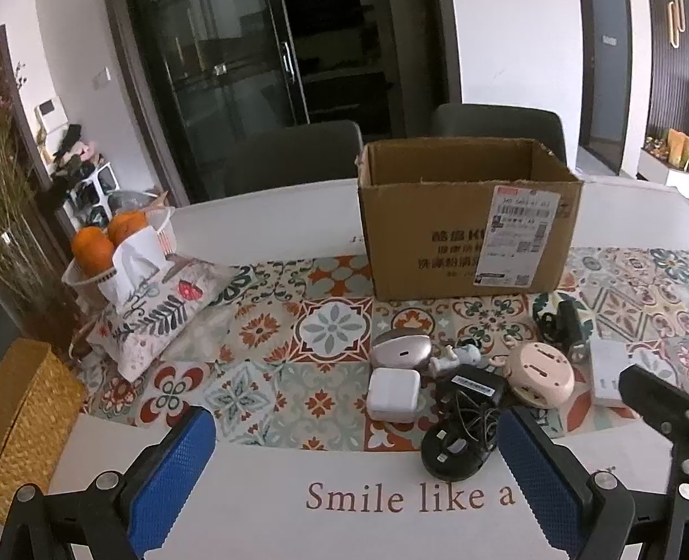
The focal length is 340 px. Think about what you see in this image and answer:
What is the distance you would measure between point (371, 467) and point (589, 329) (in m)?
0.29

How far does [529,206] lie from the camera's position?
29.8 centimetres

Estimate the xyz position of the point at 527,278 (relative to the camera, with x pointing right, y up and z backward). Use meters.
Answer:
(0.211, 0.006, -0.356)

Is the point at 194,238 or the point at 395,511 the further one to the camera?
the point at 194,238

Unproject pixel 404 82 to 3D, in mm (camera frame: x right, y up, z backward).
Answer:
(280, 969, -1452)

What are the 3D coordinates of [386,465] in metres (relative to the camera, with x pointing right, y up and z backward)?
(0.035, -0.155, -0.256)

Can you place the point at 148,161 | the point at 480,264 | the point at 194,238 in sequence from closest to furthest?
the point at 480,264 < the point at 194,238 < the point at 148,161

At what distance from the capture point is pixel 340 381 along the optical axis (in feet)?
1.09

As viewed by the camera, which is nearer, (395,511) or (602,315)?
(395,511)

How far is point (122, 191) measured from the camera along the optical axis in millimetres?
1573

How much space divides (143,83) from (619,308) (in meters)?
2.01

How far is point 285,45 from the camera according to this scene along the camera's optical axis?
1276 millimetres

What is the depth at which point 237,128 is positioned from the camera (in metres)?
1.58

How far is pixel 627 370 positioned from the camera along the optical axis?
4.13 inches

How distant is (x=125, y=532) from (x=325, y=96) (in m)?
2.78

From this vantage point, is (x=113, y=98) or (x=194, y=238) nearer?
(x=194, y=238)

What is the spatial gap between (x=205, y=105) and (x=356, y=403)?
1.73 meters

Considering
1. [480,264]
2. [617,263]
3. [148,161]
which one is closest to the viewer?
[480,264]

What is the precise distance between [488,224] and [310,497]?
303mm

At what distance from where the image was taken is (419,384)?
284 millimetres

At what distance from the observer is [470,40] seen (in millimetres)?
1099

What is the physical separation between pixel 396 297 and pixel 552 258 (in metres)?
0.19

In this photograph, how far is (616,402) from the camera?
0.23 meters
